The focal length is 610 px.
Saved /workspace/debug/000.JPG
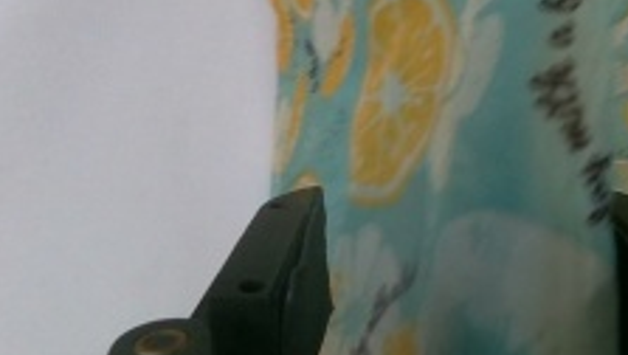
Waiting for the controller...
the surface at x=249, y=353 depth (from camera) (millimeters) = 77
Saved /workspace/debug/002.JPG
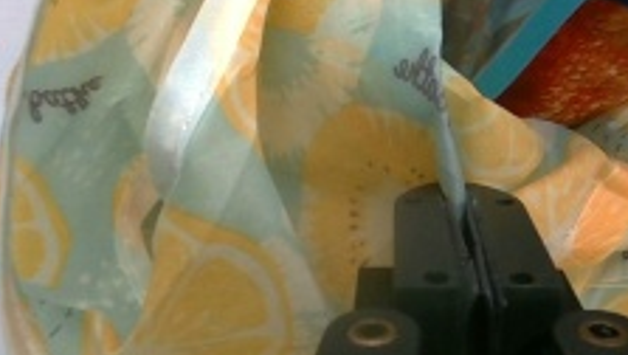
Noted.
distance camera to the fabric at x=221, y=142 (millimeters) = 94
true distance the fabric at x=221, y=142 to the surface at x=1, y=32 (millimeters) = 119
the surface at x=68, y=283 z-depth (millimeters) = 120
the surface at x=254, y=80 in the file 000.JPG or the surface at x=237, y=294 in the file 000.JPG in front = surface at x=237, y=294 in the file 000.JPG
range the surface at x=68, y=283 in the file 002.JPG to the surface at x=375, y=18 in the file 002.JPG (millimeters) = 75
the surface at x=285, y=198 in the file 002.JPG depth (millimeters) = 111
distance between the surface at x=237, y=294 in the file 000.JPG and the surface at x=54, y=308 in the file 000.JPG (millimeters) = 282
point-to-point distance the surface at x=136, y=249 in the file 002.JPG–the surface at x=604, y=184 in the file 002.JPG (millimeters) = 89
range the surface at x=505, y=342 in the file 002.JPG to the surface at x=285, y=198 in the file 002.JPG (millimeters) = 50
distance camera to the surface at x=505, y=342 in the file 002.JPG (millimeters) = 73
